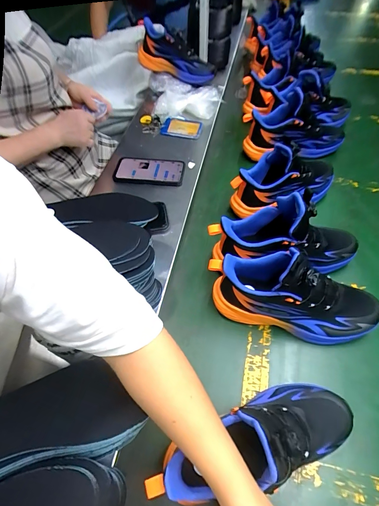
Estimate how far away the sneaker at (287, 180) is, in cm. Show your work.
Edges: (231, 186), (331, 166)
Physical span across the view ≈ 22.1 cm
Apparent span = sqrt((331 - 231)^2 + (186 - 166)^2) = 102 px
Focal length ≈ 290 px
Depth = focal length * physical span / apparent span = 290 * 22.1 / 102 = 62.8 cm
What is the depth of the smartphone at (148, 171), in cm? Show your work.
Edges: (115, 169), (183, 174)
Physical span across the view ≈ 16.4 cm
Apparent span = sqrt((183 - 115)^2 + (174 - 169)^2) = 68 px
Depth = focal length * physical span / apparent span = 290 * 16.4 / 68 = 69.9 cm
